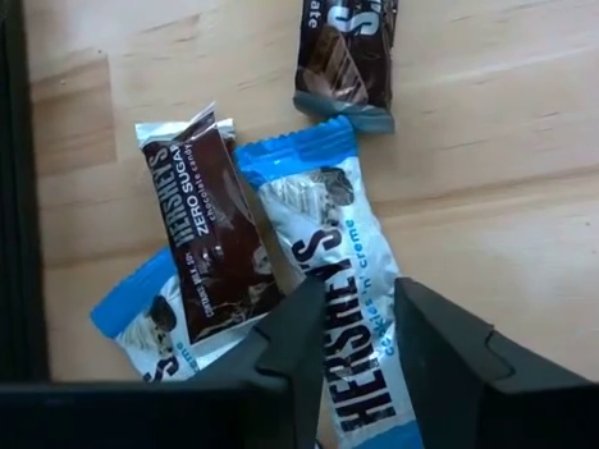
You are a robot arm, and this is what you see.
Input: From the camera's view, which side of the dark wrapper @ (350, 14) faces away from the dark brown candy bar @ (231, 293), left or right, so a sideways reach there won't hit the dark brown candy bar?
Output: Right
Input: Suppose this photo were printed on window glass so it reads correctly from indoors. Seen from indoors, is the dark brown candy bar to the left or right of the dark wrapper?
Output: Left
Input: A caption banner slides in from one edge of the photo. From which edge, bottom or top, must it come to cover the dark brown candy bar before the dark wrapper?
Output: Bottom
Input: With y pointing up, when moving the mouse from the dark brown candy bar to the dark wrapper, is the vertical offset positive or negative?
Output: Positive
